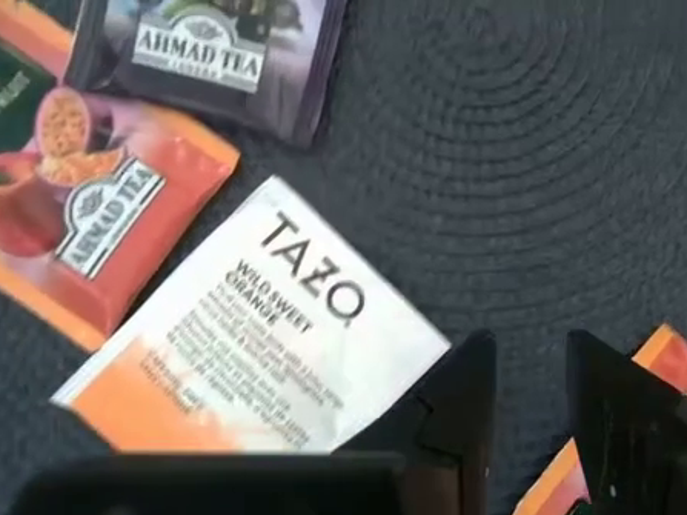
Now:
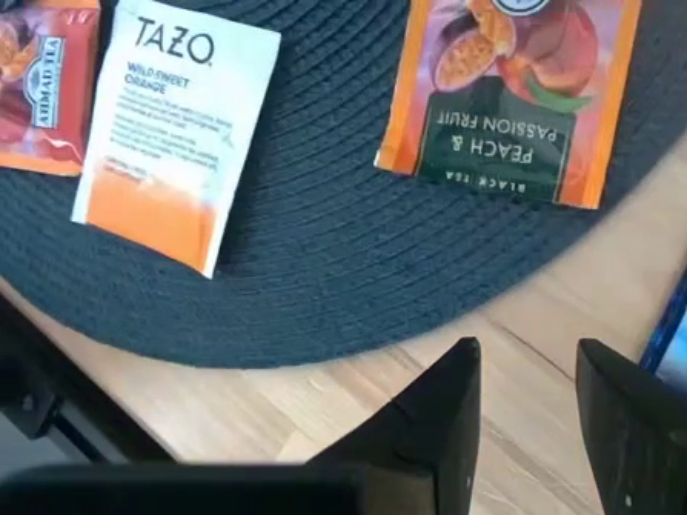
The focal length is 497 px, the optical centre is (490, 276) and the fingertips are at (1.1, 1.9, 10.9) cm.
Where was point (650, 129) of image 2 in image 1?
out of view
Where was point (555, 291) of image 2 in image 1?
out of view
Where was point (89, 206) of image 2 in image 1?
[87, 390]
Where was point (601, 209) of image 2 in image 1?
out of view
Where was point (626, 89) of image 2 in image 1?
out of view
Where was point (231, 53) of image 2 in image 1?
[379, 331]
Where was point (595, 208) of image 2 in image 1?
out of view
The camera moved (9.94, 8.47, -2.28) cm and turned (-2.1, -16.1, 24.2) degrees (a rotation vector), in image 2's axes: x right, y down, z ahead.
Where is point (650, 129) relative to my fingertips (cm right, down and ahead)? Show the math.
Match in image 1: out of view, so can't triangulate
Depth by eye ~ 13.3 cm
Right of the camera = (x - centre x) * depth / focal length = (650 - 490) * 13.3 / 497 = 4.3 cm
Down from the camera = (y - centre y) * depth / focal length = (129 - 276) * 13.3 / 497 = -3.9 cm
From the fingertips = (right, down, depth) - fingertips = (4.3, -3.9, 13.3) - (1.1, 1.9, 10.9) = (3.2, -5.8, 2.4) cm
Would the fingertips close on that exact spot? no
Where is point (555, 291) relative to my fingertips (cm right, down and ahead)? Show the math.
Match in image 1: out of view, so can't triangulate
Depth by eye ~ 14.4 cm
Right of the camera = (x - centre x) * depth / focal length = (555 - 490) * 14.4 / 497 = 1.9 cm
Down from the camera = (y - centre y) * depth / focal length = (291 - 276) * 14.4 / 497 = 0.4 cm
From the fingertips = (right, down, depth) - fingertips = (1.9, 0.4, 14.4) - (1.1, 1.9, 10.9) = (0.8, -1.5, 3.5) cm
Would the fingertips close on that exact spot? no
